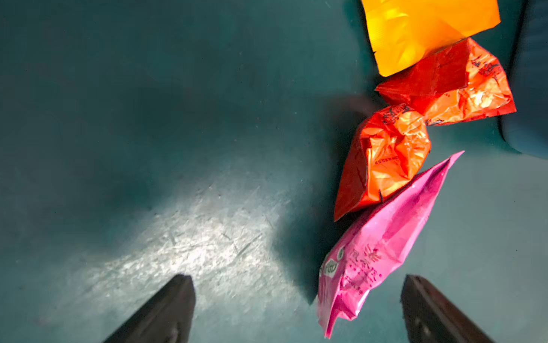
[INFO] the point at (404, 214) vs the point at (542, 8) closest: The point at (404, 214).
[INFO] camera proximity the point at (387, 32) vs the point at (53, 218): The point at (53, 218).
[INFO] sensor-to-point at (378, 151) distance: 6 inches.
